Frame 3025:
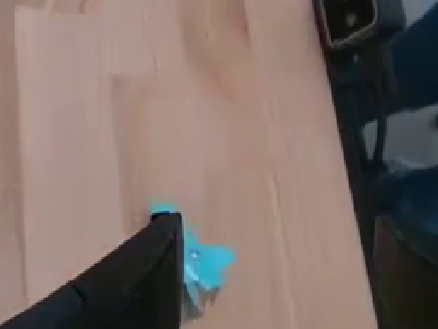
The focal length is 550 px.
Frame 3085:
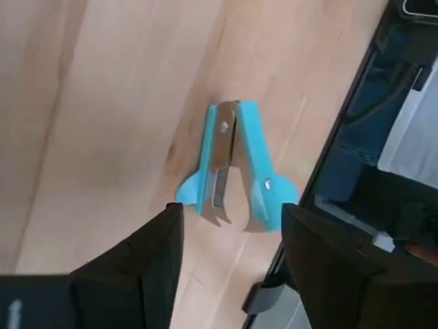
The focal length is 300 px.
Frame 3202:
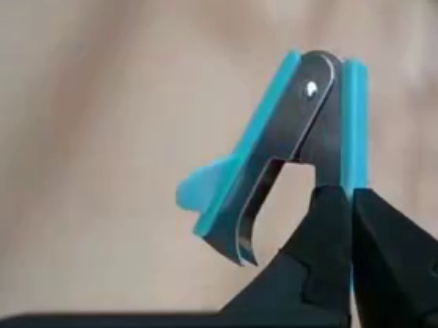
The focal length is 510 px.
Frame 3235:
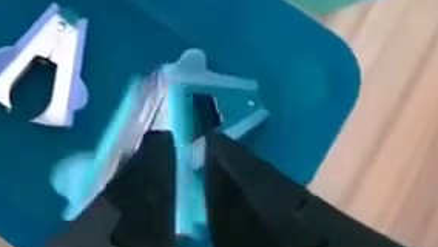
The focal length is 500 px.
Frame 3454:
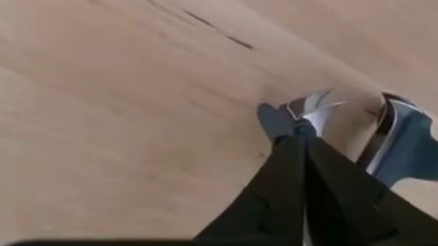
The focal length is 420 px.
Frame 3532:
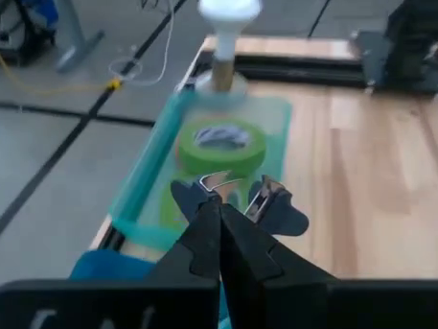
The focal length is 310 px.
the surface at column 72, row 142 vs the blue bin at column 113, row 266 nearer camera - the blue bin at column 113, row 266
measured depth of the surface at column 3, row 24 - 2204 mm
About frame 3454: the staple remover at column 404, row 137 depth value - 139 mm
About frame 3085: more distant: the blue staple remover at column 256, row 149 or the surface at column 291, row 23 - the surface at column 291, row 23
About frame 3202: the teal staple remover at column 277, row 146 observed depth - 117 mm
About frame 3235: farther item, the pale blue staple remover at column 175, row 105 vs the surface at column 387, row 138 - the surface at column 387, row 138
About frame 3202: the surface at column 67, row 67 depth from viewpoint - 252 mm
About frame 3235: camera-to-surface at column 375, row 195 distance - 259 mm
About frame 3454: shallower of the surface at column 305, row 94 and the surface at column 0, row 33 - the surface at column 0, row 33
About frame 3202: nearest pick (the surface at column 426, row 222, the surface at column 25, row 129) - the surface at column 25, row 129
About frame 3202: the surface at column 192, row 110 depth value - 288 mm
